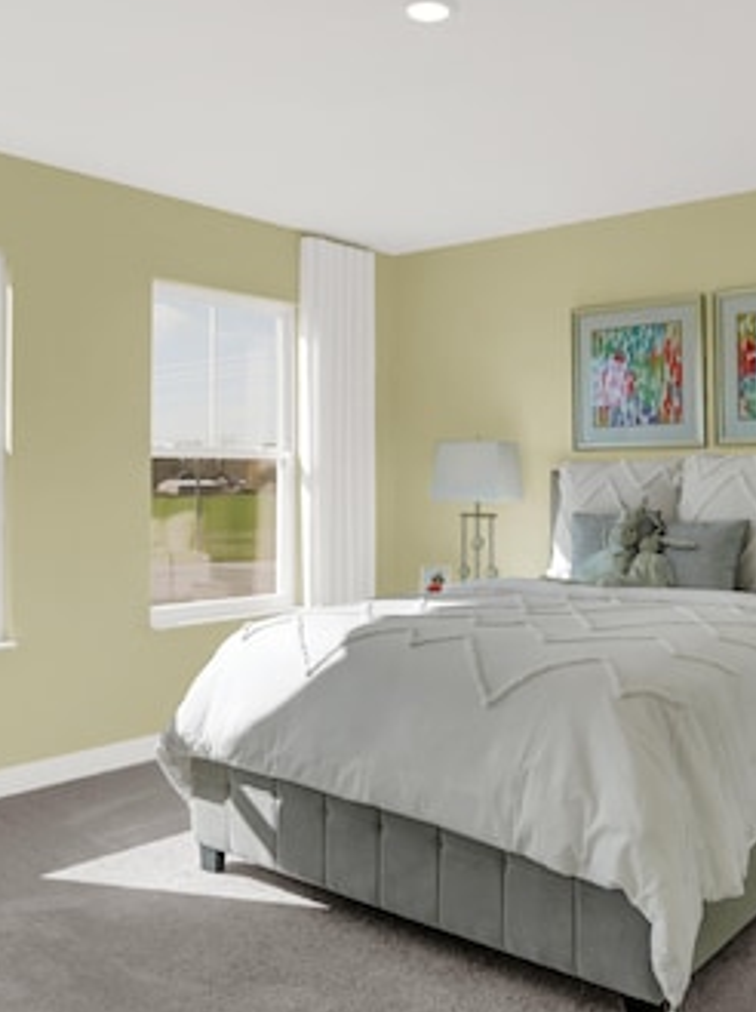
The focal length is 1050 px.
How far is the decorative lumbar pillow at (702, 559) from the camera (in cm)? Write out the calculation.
Edge pixels: (665, 548), (746, 548)
Real size ≈ 30.2 cm
Size in the image = 746 - 665 = 81 px
Depth = focal length × real size / size in the image = 1050 × 30.2 / 81 = 391.5 cm
